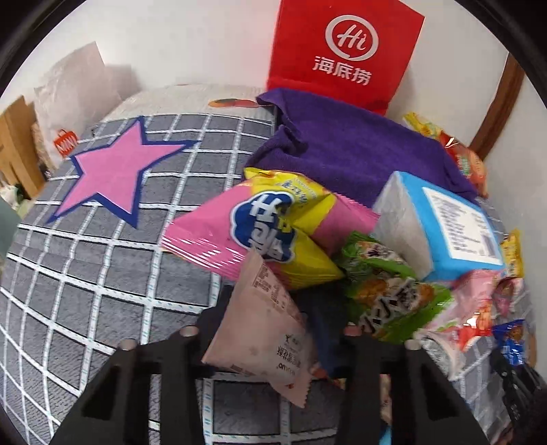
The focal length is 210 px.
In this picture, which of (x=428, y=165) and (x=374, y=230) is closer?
(x=374, y=230)

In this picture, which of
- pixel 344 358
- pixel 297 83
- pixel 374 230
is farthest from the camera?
pixel 297 83

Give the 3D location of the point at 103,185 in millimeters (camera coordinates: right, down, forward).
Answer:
(-165, -51, 156)

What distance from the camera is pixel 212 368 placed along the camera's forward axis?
6.7 centimetres

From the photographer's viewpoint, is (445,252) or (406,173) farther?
(406,173)

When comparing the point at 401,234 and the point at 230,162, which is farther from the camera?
the point at 230,162

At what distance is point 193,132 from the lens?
8.38 inches

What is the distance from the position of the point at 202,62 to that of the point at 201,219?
0.415m

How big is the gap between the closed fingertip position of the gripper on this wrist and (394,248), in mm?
96

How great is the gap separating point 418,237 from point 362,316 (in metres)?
0.061

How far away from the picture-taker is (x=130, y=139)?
19.6cm

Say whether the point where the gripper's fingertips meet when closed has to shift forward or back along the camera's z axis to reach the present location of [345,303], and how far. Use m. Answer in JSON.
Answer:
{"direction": "back", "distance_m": 0.027}

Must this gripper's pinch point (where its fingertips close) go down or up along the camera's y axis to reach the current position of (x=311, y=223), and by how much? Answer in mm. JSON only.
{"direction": "up", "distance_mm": 42}

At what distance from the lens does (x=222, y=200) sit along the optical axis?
103 millimetres

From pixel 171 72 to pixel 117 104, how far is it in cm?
13.2

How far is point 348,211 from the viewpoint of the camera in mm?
118

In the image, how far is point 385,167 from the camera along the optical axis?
0.235 meters

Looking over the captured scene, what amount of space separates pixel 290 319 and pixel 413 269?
8.6 centimetres

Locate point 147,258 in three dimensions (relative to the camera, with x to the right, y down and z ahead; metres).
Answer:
(-0.083, 0.015, 0.126)

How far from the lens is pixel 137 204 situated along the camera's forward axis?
0.492 feet

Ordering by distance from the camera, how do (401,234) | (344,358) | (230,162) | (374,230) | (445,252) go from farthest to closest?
1. (230,162)
2. (374,230)
3. (401,234)
4. (445,252)
5. (344,358)

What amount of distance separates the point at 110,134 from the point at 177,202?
187mm

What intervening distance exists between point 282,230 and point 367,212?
0.074m

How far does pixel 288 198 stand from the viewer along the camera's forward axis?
0.308 ft

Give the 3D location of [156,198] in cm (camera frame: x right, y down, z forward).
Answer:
(-9.5, -3.3, 15.6)

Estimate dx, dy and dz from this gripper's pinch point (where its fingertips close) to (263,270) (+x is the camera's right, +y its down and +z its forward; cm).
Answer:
(-0.2, -2.1, -4.3)

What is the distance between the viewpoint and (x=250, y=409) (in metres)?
0.086
